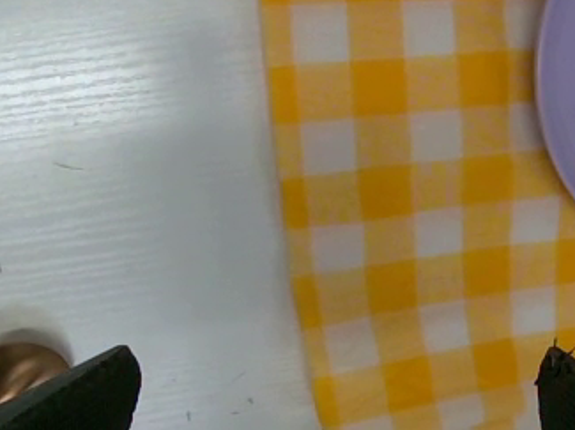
**How far do I shift left or right to line up with the copper spoon at (9, 377)? No need to be exact. Don't use digits.**
Left fifteen centimetres.

**how far forward along the tool axis is the copper spoon at (9, 377) relative to the finger tips
No need to be exact. Don't use digits.**
Eight centimetres.

